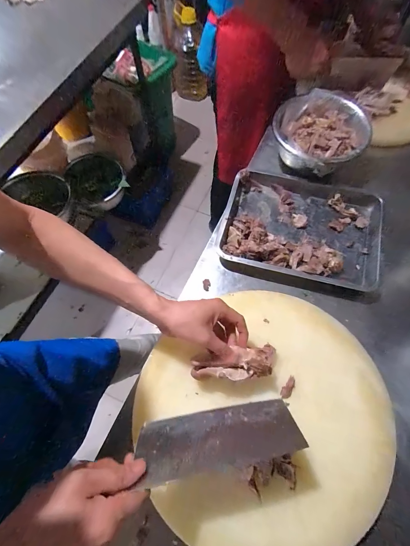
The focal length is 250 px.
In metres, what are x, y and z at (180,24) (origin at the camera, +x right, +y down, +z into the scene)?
(-0.153, -1.599, 1.917)

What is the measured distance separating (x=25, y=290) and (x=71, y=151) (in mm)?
700

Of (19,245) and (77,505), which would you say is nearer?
(77,505)

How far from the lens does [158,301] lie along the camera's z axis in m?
0.396

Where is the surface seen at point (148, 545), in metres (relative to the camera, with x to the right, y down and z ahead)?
(-0.104, 0.507, 0.407)

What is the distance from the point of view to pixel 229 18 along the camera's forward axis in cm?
79.4

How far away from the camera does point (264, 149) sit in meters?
0.833

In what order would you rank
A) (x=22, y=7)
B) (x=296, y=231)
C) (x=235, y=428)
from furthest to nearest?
(x=22, y=7) → (x=296, y=231) → (x=235, y=428)

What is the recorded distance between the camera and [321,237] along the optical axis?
2.178ft

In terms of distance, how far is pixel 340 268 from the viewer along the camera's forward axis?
1.981 feet

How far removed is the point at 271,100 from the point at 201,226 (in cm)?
96.9

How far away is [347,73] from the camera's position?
96.3cm

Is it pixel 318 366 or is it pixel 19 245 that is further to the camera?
pixel 318 366

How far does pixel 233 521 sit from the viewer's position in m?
0.359

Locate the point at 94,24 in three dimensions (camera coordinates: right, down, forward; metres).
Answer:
(-0.412, -0.910, 1.099)

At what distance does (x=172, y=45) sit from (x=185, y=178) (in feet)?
3.046

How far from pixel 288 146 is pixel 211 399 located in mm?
629

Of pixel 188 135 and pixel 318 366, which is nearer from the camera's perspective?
pixel 318 366

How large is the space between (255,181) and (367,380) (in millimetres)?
567

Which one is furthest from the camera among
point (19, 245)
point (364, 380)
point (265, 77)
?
point (265, 77)

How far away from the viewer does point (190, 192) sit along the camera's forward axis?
1853 mm

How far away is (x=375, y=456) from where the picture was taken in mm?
377

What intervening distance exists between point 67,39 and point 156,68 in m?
0.524
